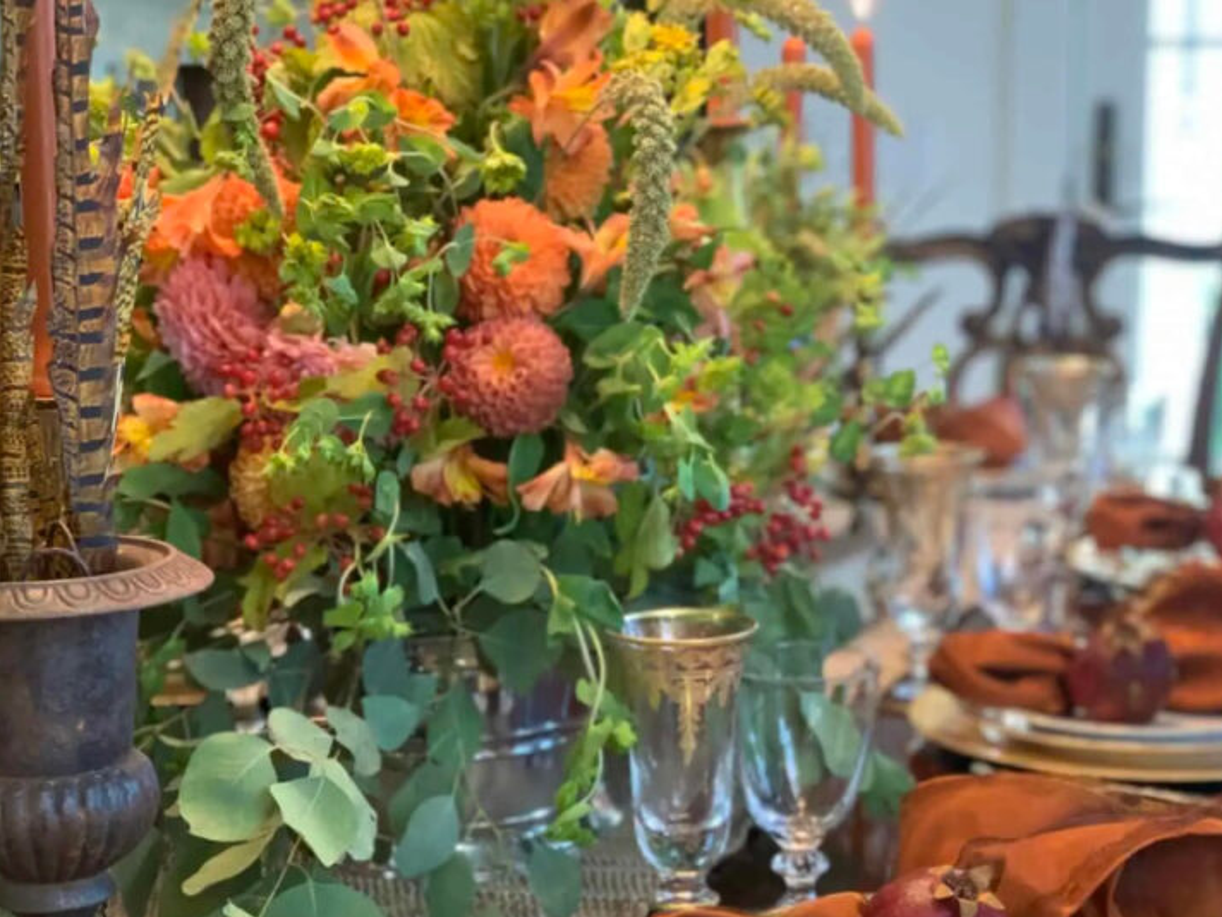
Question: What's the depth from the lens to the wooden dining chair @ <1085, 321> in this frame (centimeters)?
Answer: I'd estimate 395.9 cm.

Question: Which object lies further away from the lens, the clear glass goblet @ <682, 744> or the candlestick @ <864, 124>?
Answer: Looks like the candlestick.

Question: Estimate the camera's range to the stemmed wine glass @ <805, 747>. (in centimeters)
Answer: 171.8 cm.

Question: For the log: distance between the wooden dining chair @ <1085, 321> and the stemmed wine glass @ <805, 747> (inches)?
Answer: It's about 92.6 in.

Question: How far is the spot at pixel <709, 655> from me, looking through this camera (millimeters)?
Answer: That's 1652 mm.

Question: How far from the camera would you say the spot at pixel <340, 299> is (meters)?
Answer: 1.659 m, roughly.

